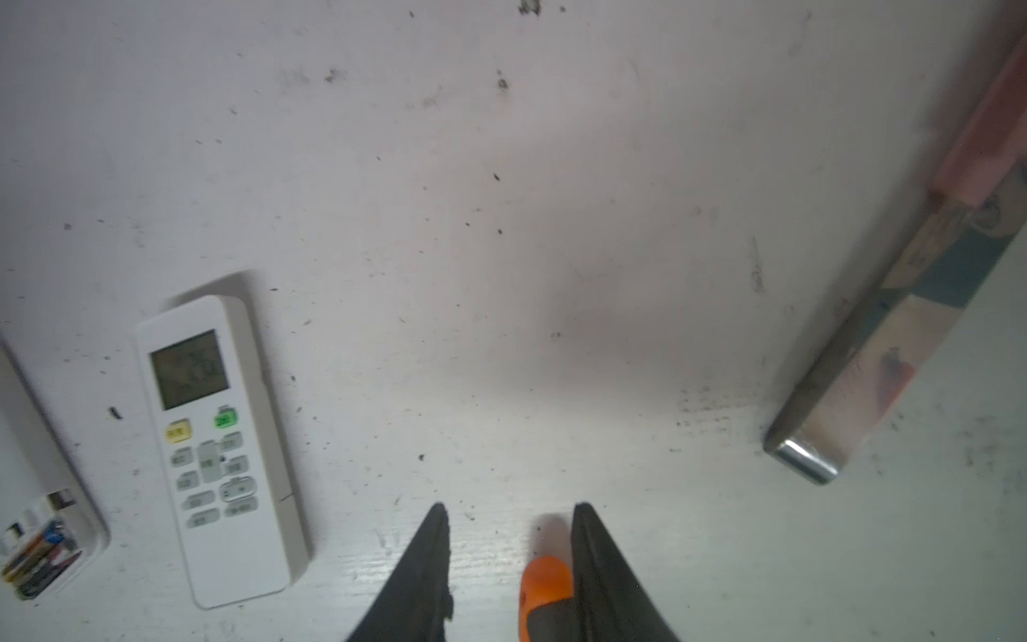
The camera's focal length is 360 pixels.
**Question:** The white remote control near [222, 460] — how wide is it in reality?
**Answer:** ~2.2 in

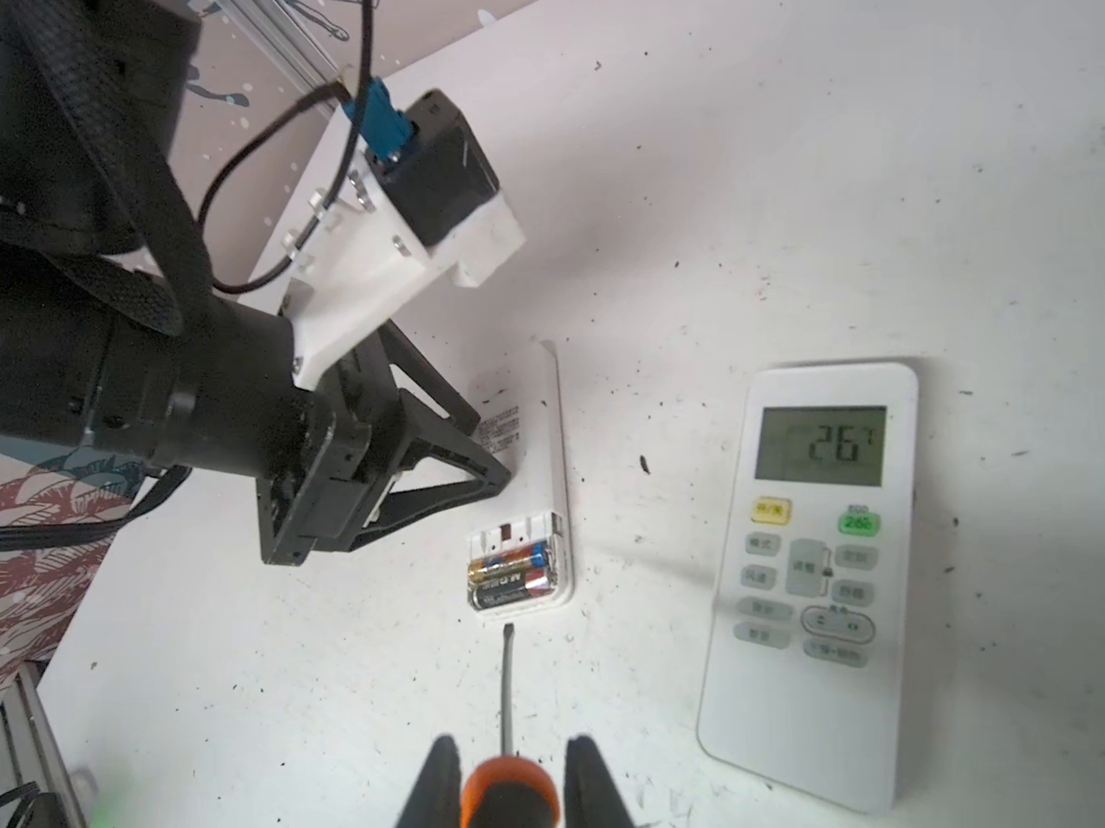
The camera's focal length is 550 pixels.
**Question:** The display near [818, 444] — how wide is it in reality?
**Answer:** ~1.0 in

